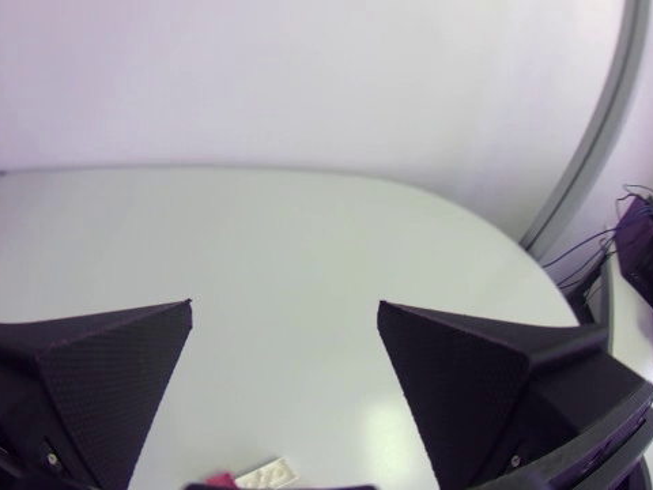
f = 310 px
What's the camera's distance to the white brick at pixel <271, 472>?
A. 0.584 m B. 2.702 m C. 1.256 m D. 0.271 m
D
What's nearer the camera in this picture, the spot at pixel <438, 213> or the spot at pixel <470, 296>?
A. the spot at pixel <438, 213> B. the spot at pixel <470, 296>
B
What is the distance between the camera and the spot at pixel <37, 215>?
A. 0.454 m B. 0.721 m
A
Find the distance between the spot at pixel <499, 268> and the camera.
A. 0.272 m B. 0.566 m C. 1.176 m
B
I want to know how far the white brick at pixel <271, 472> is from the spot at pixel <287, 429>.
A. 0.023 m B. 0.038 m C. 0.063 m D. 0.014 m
C
